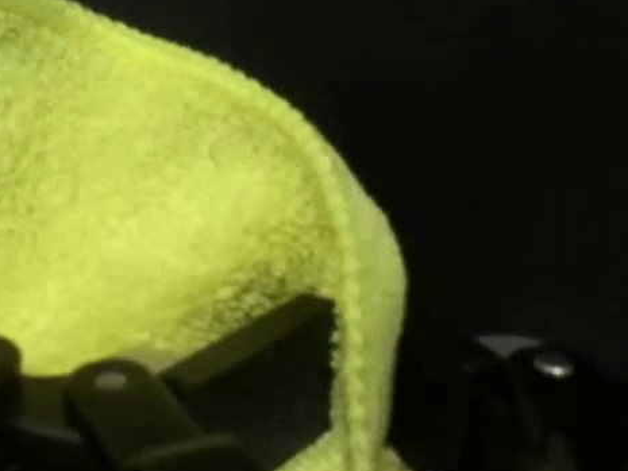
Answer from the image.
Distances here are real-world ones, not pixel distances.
the point at <266, 320> → the point at <445, 46> length: 2 in
estimated depth of the point at <551, 211>: 7 in
shallower of the point at <419, 176> and the point at <189, 367>: the point at <189, 367>
Euclidean distance the point at <189, 367> to the point at <160, 61>: 2 in
the point at <295, 393> camera depth: 5 in
